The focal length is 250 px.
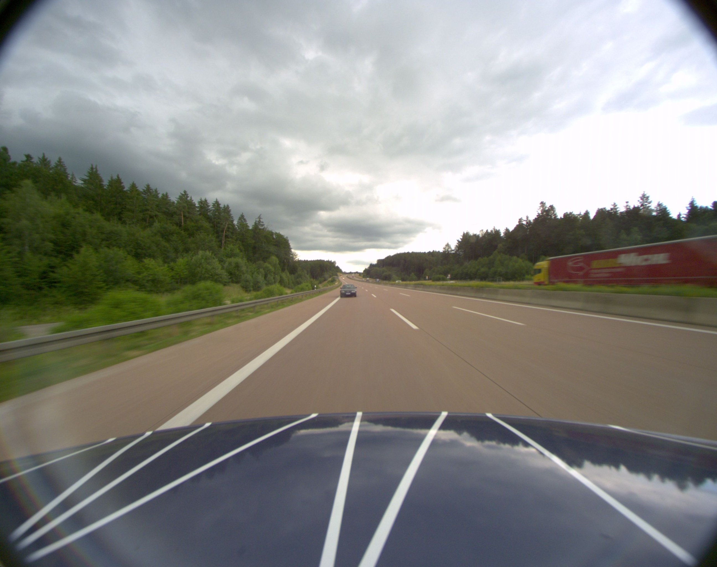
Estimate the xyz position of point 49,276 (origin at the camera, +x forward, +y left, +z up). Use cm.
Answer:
(3241, 4001, 123)

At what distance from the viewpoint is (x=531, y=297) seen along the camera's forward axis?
14683 mm

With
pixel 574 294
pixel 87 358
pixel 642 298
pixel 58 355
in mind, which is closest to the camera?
pixel 58 355

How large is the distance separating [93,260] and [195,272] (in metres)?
21.0

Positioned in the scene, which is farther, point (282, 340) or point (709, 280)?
point (709, 280)

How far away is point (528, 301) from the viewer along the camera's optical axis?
14.9 meters

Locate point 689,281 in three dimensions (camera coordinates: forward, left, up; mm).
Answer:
(16417, -21473, 291)

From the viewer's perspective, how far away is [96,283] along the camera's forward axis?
30.0m

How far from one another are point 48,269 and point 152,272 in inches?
401

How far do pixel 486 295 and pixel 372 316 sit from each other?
39.9 ft

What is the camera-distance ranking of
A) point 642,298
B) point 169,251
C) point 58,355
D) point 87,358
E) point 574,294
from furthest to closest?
point 169,251 > point 574,294 > point 642,298 > point 87,358 > point 58,355

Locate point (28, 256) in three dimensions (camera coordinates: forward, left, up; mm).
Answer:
(30901, 40707, 3660)

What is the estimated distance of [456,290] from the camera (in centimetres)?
2592

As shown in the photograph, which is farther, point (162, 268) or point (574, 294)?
point (162, 268)

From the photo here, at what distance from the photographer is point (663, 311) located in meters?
8.32

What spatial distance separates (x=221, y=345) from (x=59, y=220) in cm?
4931

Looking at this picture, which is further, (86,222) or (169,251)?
(169,251)

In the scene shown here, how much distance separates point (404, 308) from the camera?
15107 mm

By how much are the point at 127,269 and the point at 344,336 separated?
42.3 meters

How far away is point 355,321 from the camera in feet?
35.5

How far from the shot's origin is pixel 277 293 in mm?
24732

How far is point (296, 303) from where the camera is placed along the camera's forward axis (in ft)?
66.9

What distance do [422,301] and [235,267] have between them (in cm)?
6511
